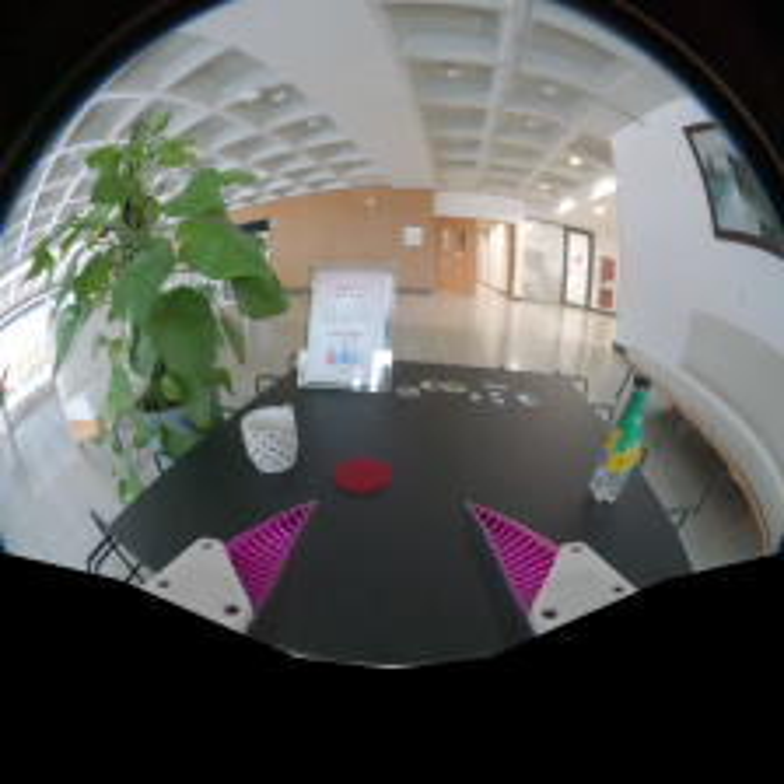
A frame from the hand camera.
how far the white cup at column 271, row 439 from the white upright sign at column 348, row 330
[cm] 41.8 cm
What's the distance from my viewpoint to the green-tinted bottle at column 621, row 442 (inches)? 13.5 in
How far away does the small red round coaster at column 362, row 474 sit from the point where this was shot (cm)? 47.0 cm
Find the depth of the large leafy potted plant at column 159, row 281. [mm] 388 mm
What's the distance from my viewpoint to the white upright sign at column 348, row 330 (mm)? 776 mm
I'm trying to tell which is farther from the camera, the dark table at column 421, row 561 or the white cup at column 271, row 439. the white cup
